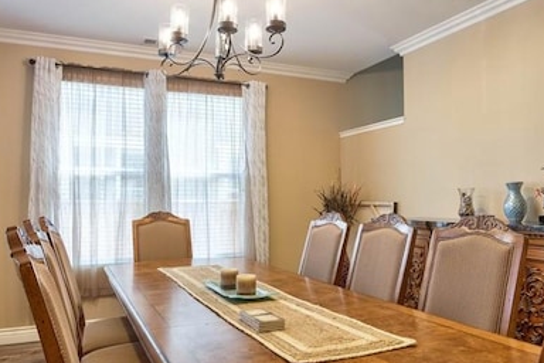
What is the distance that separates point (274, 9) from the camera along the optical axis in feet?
7.08

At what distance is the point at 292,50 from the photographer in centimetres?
430

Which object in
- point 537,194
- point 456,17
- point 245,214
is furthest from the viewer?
point 245,214

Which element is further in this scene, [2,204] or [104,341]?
[2,204]

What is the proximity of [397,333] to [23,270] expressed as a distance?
1.06 m

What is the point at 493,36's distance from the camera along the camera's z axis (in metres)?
3.28

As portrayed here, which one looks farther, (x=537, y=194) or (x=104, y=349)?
(x=537, y=194)

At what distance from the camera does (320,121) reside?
5.03 meters

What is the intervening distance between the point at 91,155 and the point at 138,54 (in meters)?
1.03

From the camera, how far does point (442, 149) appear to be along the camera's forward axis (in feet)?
12.1

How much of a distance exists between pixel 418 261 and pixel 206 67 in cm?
263

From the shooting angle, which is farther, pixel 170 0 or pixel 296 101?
pixel 296 101

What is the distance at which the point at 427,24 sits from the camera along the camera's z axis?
364 cm

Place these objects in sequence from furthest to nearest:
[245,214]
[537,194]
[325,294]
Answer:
1. [245,214]
2. [537,194]
3. [325,294]

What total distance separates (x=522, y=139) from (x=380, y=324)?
7.18 ft

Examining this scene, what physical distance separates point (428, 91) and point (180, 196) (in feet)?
7.87

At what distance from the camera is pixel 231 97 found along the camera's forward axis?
178 inches

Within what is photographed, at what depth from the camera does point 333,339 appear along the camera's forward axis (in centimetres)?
133

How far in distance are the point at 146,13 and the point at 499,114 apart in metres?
2.67

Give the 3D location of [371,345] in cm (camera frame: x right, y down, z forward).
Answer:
(29, 47, 128)

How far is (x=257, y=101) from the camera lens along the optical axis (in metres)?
4.57

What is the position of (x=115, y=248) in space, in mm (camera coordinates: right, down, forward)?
(-1383, 596, 3972)

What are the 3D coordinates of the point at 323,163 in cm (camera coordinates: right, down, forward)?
(57, -19, 503)
